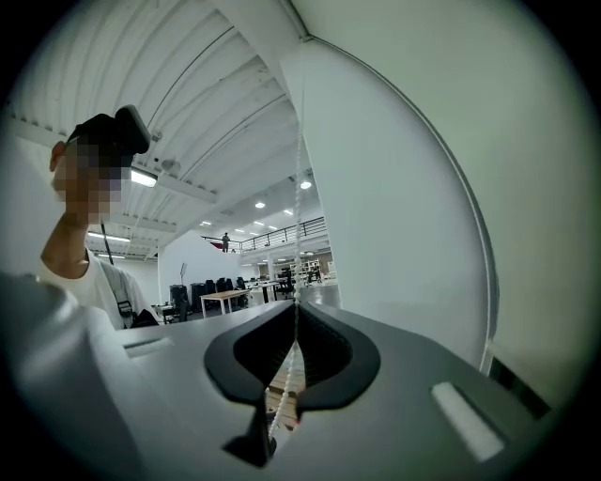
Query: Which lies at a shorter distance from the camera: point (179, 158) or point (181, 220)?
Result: Point (179, 158)
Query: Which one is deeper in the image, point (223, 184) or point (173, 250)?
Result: Point (173, 250)
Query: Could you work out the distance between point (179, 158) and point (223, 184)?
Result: Roughly 0.75m
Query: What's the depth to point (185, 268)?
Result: Roughly 3.59m
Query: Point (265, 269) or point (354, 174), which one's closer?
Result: Point (354, 174)
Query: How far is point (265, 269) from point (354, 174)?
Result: Roughly 5.11m
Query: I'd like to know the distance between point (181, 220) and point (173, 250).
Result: Roughly 1.71m
